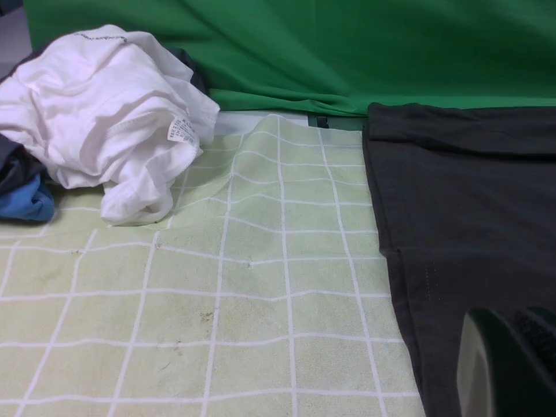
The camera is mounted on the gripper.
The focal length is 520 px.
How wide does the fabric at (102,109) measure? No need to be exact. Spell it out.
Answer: Sixteen centimetres
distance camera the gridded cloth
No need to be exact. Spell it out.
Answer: Thirty-three centimetres
